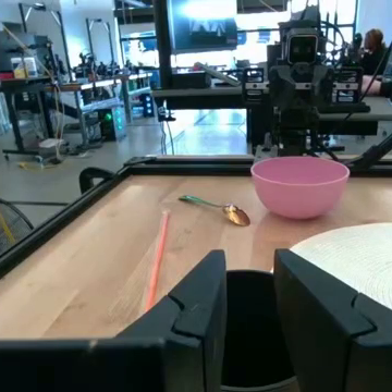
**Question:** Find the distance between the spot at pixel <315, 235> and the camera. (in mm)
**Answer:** ~486 mm

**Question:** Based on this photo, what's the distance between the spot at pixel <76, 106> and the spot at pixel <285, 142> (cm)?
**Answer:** ~459.5 cm

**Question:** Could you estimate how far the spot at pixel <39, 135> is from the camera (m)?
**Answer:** ~5.099 m

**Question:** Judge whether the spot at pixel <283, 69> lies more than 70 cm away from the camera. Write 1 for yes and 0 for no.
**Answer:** 0

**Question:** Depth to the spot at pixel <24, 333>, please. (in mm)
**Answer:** ~353 mm

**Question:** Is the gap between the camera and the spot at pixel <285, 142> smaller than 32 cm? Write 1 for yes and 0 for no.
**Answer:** 0

